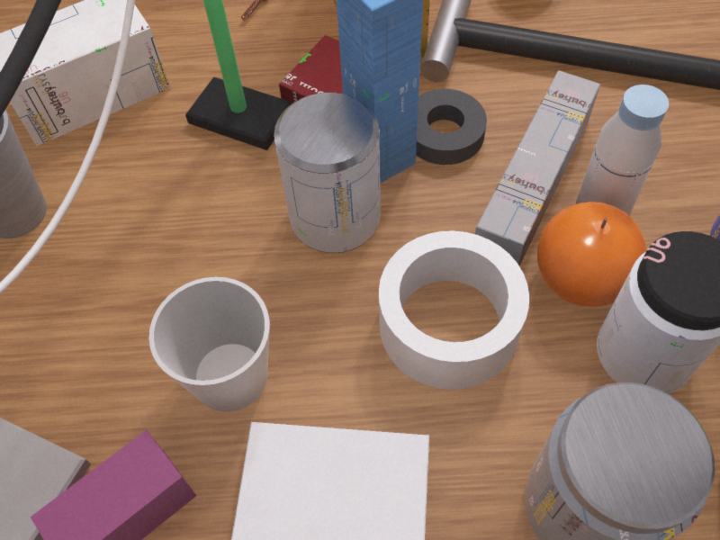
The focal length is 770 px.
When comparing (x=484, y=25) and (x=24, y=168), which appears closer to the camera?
(x=24, y=168)

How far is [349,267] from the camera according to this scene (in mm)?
608

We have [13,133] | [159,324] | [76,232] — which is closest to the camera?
[159,324]

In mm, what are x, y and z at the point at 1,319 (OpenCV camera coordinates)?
(-276, 38, 594)

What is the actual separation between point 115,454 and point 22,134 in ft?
1.132

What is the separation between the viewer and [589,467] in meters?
0.406

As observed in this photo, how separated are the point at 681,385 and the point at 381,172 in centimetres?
28.0

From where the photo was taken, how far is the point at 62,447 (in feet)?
1.770

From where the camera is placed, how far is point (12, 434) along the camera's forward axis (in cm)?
53.0

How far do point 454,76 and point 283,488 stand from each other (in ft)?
1.333

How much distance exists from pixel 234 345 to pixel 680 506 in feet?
1.048

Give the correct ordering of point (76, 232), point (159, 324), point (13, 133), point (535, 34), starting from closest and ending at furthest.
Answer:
point (159, 324) < point (13, 133) < point (76, 232) < point (535, 34)

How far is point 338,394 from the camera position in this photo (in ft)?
1.816

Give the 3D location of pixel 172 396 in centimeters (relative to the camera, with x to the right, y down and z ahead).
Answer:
(-13.6, 9.1, 55.7)

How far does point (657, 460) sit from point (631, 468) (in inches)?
0.59

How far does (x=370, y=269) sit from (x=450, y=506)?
0.191 meters

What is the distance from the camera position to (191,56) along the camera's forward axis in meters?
0.735

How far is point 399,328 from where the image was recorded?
1.725ft

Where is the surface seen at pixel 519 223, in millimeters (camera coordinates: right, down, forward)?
(118, -34, 568)

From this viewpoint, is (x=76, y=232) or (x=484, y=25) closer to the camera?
(x=76, y=232)

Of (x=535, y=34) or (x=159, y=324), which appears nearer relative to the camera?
(x=159, y=324)

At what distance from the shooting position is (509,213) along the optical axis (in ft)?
1.880

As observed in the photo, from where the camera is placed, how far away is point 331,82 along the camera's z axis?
674 millimetres
